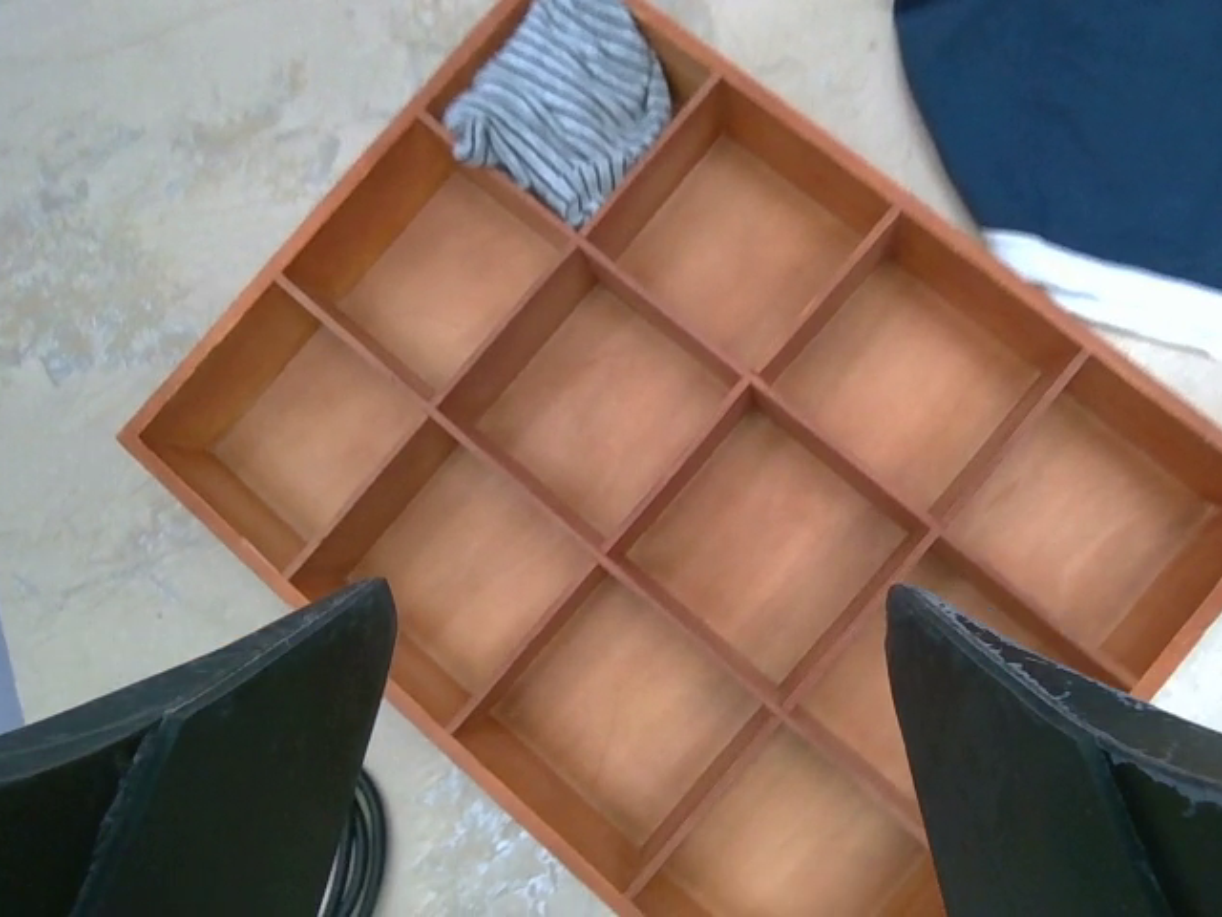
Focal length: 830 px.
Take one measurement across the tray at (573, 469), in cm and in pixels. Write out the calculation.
Real size ≈ 26.0 cm
Edge pixels: (461, 765), (937, 217)
Size in pixels = √((937 - 461)² + (765 - 217)²) = 726 px
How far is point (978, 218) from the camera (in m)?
0.336
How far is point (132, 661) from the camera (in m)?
0.353
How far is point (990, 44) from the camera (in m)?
0.337
